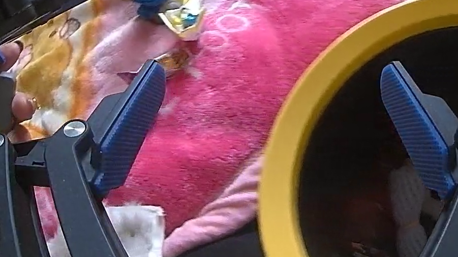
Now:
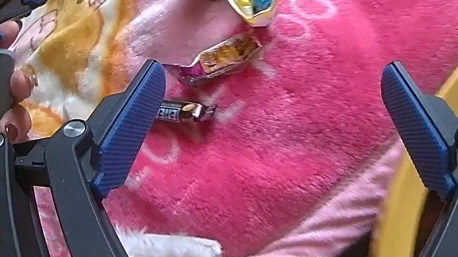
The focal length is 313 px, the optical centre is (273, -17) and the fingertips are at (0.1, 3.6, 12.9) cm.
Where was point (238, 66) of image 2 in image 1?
[175, 72]
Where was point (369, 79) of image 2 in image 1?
[272, 73]
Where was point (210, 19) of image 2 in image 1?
[155, 39]
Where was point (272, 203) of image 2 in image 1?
[200, 172]
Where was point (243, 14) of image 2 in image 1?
[175, 31]
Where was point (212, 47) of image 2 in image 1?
[155, 59]
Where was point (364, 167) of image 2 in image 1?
[269, 141]
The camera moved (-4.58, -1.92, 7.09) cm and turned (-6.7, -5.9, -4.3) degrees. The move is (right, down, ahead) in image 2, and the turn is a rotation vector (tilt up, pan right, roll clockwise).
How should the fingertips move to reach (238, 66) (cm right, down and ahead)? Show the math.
Same point in image 1: (175, 72)
Lens distortion: too large to triangulate
Depth by eye ~ 24.9 cm
Right of the camera ~ -2.9 cm
Down from the camera ~ 6.8 cm
Offset = (right, down, depth) - fingertips = (-2.9, 6.8, 24.9) - (0.1, 3.6, 12.9) = (-3.0, 3.2, 12.0) cm
Between the fingers? no
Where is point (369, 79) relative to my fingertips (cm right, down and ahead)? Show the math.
Same point in image 1: (272, 73)
Lens distortion: too large to triangulate
Depth by eye ~ 20.6 cm
Right of the camera ~ 6.8 cm
Down from the camera ~ 6.8 cm
Offset = (right, down, depth) - fingertips = (6.8, 6.8, 20.6) - (0.1, 3.6, 12.9) = (6.7, 3.2, 7.7) cm
Between the fingers? no
